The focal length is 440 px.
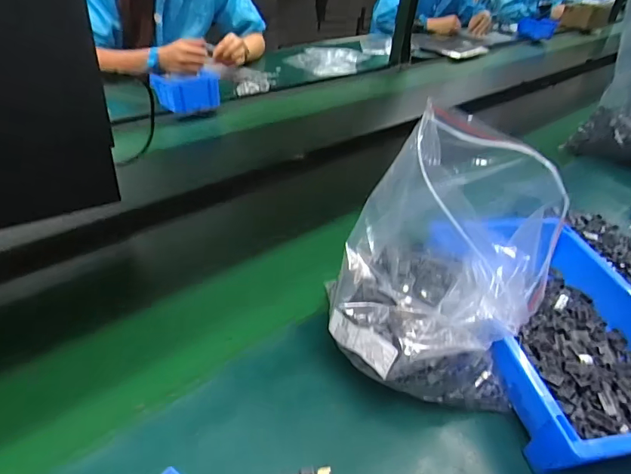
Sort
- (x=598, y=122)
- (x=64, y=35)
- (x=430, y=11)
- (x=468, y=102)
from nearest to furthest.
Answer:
(x=64, y=35)
(x=598, y=122)
(x=468, y=102)
(x=430, y=11)

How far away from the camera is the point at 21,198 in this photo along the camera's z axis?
559 millimetres

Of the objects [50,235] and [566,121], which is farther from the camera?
[566,121]

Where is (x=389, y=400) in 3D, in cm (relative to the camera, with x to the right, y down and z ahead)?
(7.8, 17.1, 45.5)

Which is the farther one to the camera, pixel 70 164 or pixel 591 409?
pixel 70 164

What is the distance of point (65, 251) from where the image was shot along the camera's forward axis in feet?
2.085

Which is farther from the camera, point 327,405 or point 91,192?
point 91,192

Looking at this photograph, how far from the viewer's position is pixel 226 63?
1.189 meters

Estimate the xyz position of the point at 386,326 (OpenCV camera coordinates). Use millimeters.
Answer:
(67, 85, 412)

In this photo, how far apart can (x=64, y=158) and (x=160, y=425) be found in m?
0.365

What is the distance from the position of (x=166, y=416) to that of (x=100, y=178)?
35.8 cm

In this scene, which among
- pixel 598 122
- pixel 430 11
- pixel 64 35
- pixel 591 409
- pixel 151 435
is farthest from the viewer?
pixel 430 11

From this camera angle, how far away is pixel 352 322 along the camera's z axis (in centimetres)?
40.3

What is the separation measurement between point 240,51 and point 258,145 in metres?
0.436

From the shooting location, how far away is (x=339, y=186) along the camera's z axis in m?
0.692

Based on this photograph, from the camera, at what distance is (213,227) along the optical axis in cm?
70.3

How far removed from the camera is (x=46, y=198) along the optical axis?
0.574 meters

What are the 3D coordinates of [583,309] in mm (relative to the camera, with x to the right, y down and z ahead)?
(334, 91, 542)

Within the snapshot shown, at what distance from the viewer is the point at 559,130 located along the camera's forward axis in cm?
101.7

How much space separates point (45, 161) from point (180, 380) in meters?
0.335

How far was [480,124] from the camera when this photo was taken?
1.181 m

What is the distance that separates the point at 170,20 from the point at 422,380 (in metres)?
1.288

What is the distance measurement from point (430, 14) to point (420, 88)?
38.82 inches
